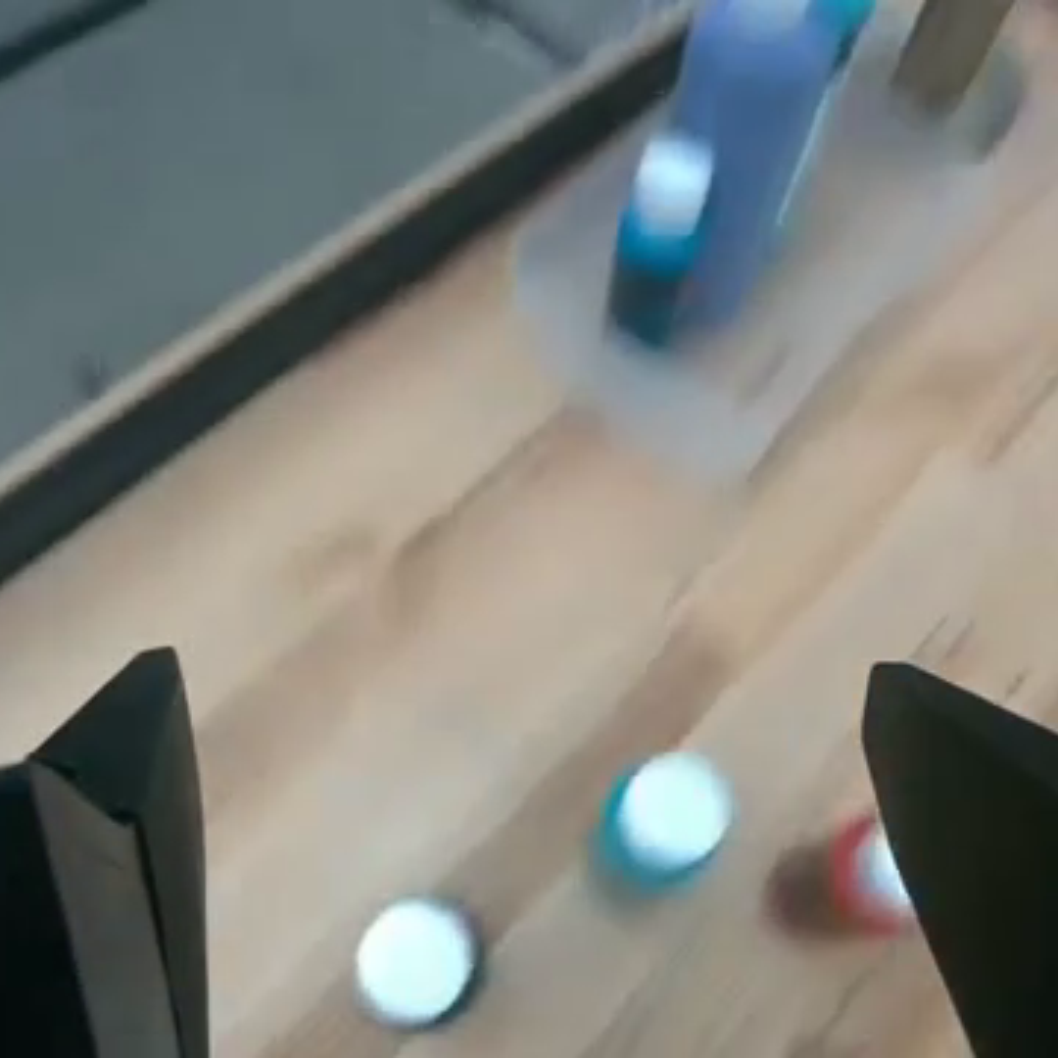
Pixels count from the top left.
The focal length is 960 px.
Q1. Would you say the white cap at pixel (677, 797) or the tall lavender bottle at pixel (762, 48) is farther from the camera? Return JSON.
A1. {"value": "tall lavender bottle"}

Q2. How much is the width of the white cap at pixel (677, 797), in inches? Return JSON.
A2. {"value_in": 1.1}

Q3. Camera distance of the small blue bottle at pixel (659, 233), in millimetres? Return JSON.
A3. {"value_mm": 356}

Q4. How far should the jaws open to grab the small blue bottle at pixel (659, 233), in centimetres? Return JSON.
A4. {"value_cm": 3.3}

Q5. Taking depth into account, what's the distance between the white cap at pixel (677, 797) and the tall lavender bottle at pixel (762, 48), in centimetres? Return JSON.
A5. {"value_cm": 24.4}

